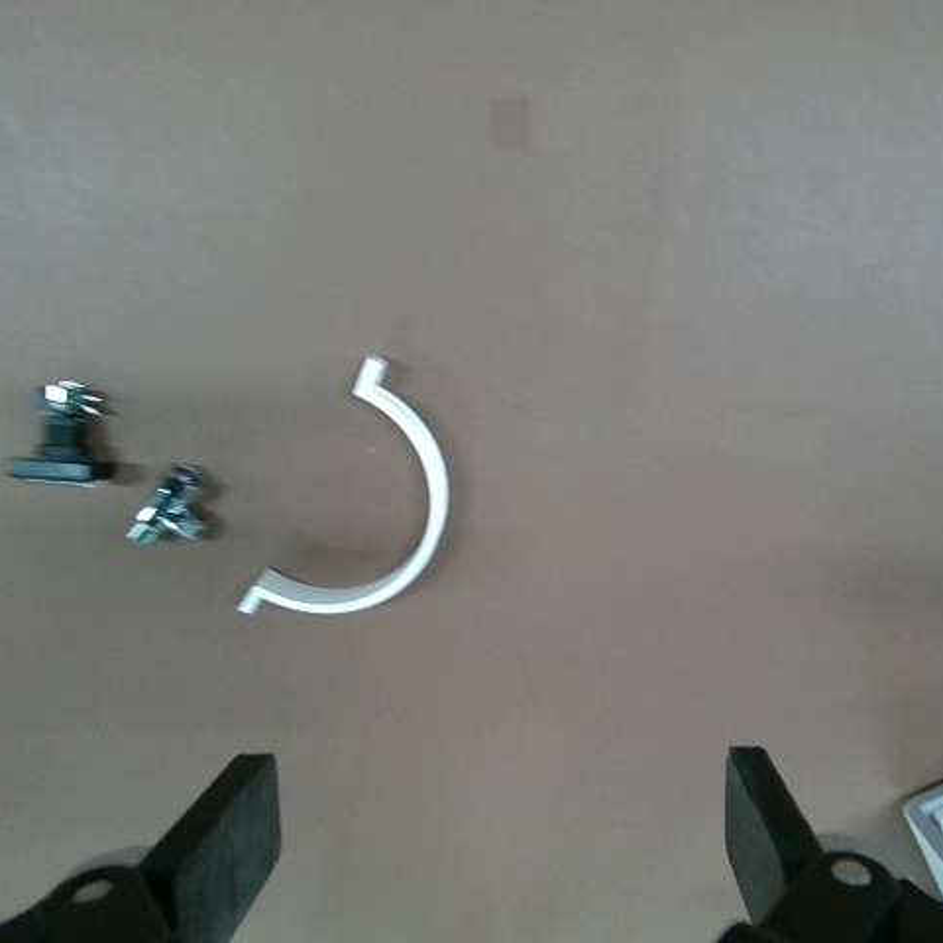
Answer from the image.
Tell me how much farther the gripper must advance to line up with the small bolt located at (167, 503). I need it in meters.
0.33 m
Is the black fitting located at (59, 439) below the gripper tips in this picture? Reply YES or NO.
NO
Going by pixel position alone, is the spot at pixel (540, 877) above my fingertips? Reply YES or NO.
NO
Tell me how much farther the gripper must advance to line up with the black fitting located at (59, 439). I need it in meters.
0.32 m
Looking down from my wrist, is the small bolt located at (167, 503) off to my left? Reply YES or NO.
YES
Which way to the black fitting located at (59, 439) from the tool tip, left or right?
Left
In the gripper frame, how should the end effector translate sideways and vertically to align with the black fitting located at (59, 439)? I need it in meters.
Left 0.30 m, up 0.06 m
